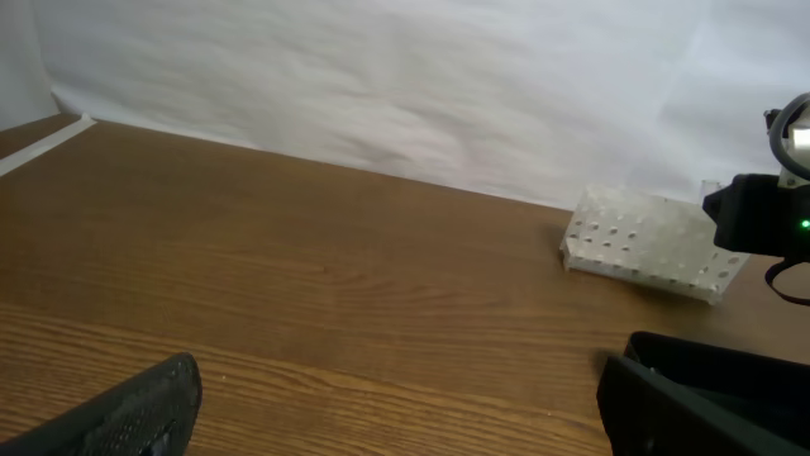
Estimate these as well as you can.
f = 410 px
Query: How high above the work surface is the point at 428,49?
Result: 191 millimeters
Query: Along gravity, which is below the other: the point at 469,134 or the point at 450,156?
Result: the point at 450,156
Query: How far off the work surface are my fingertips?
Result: 176 millimeters
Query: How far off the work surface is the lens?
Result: 255 millimeters
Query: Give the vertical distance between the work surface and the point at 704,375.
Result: 20 millimeters
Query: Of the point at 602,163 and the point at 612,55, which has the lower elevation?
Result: the point at 602,163
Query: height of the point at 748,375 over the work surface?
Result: 29 millimeters
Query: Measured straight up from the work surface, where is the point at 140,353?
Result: 0 millimeters
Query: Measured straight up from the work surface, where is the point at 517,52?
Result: 207 millimeters
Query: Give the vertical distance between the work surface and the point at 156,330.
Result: 0 millimeters
